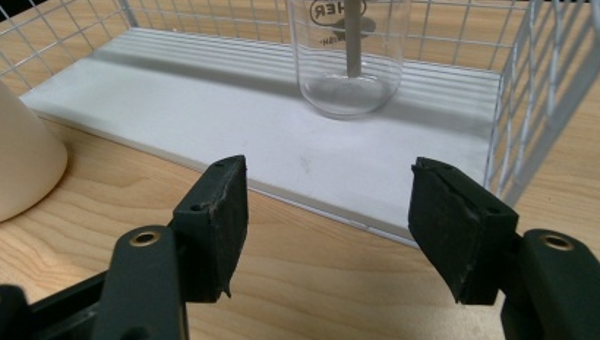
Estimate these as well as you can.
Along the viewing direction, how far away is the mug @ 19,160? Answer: ~20.9 centimetres
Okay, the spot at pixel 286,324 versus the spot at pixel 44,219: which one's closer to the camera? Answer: The spot at pixel 286,324
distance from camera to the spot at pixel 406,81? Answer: ~23.6 centimetres
